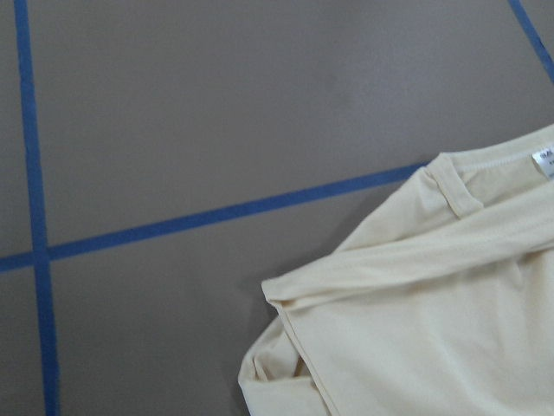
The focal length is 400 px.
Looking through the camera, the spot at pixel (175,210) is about 27.7 cm away.
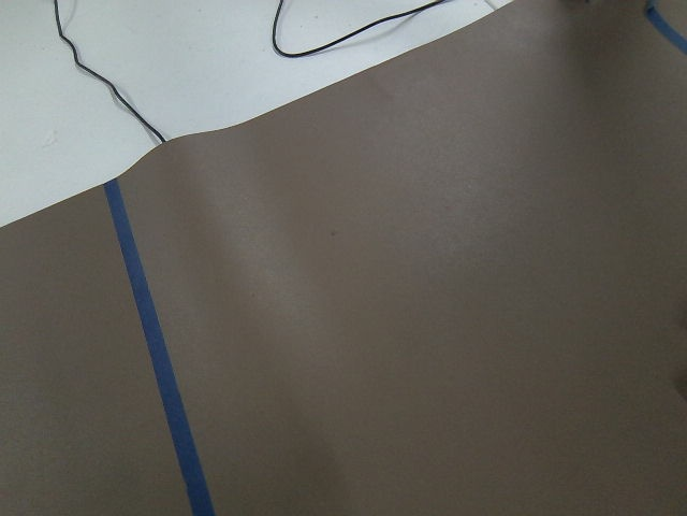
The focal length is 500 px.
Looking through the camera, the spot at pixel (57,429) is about 27.0 cm away.
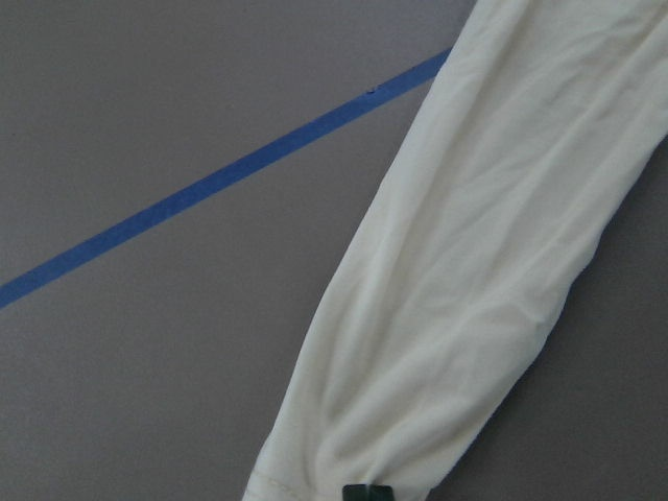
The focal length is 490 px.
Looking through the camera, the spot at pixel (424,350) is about 18.2 cm away.
